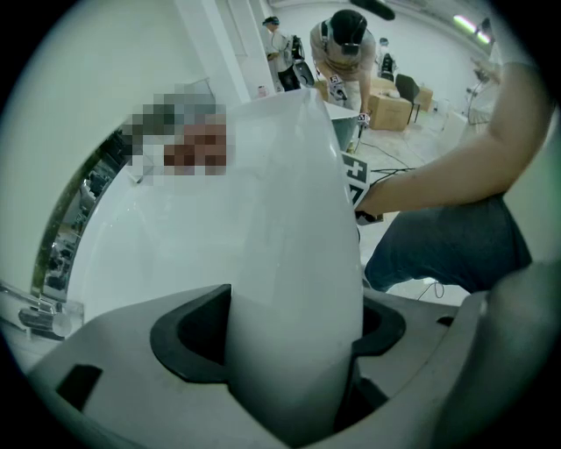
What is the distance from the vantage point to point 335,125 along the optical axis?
0.408 meters

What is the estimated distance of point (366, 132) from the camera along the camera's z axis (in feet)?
4.462

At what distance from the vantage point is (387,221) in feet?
2.701

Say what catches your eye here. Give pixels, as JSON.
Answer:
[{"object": "chair", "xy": [408, 89]}]
